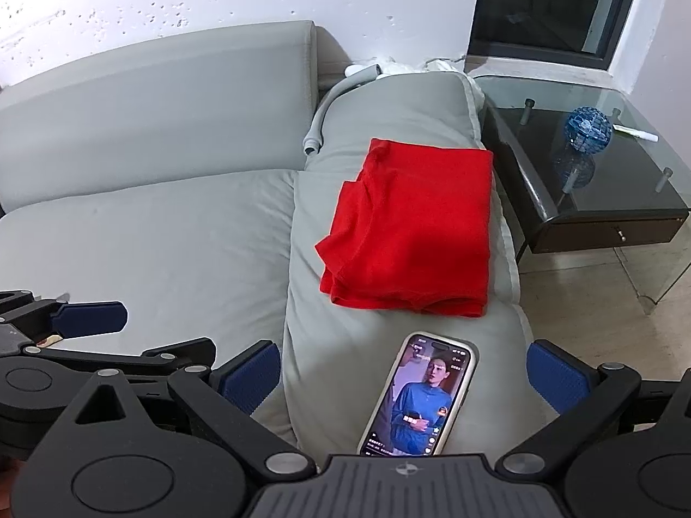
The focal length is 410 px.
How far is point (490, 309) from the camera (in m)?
0.429
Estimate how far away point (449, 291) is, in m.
0.425
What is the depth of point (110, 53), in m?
0.564
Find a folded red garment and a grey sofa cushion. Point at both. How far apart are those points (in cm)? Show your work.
Folded red garment: pixel (419, 231), depth ≈ 45.9 cm
Grey sofa cushion: pixel (349, 149), depth ≈ 56.3 cm
Gap in the image plane ≈ 15.5 cm
Depth gap = 56.3 − 45.9 = 10.4 cm
Straight-line distance = √(gap in the image plane² + depth gap²) = √(15.5² + 10.4²) = 18.7 cm
